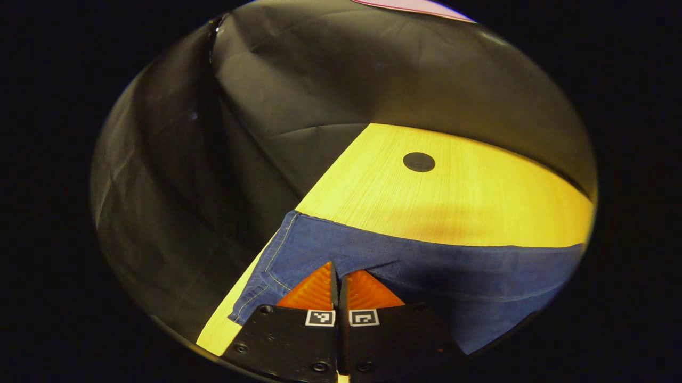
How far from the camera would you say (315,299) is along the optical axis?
0.261 ft

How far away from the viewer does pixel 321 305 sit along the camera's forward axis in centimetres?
7.4

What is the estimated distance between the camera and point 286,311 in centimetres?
6.0

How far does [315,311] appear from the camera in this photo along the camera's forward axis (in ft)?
0.209

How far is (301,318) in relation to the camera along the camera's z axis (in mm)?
56

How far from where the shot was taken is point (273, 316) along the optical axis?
5.4 cm
